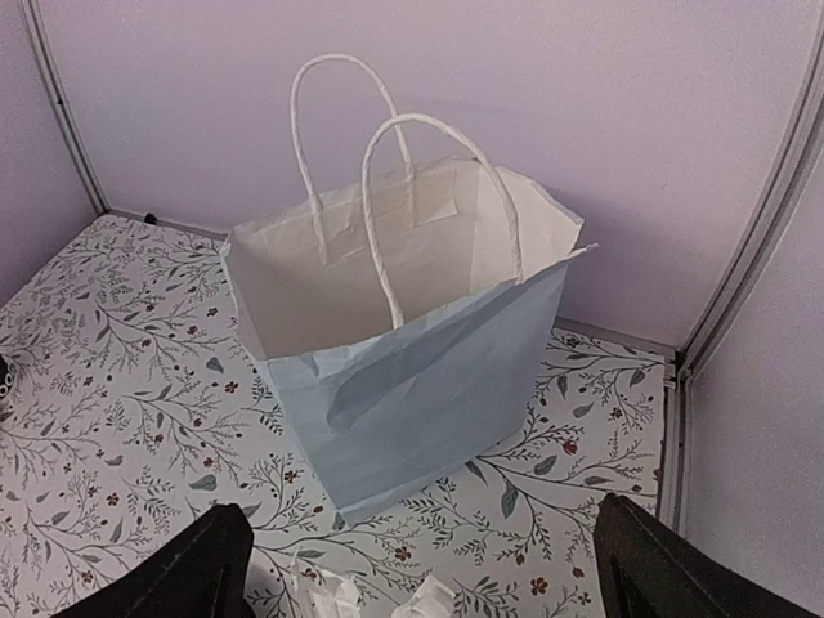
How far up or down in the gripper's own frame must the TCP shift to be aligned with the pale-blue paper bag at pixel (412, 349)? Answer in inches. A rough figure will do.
Go 1 in down.
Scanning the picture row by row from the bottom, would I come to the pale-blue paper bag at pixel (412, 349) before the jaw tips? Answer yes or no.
No.
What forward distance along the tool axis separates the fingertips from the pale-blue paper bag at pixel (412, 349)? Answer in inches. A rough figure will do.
The pale-blue paper bag at pixel (412, 349): 5 in.
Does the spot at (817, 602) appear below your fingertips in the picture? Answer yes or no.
Yes.
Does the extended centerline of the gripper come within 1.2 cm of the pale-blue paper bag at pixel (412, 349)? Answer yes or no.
no
